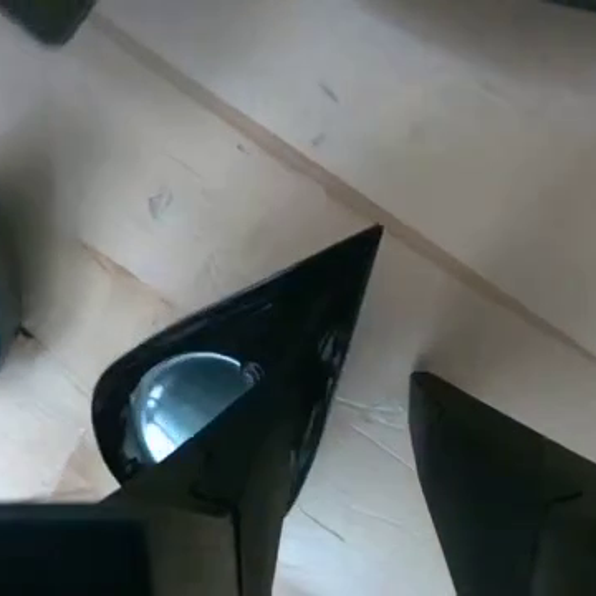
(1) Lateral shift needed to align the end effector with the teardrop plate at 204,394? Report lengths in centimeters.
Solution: left 2.9 centimeters
